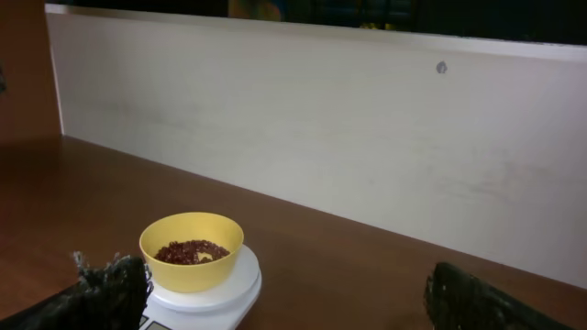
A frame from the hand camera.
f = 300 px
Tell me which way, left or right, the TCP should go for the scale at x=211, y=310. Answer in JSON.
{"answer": "left"}

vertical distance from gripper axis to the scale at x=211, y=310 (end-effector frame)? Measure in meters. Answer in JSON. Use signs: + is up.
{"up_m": -0.206}

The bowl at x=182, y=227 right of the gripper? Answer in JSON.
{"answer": false}

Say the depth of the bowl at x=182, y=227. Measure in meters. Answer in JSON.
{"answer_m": 0.404}

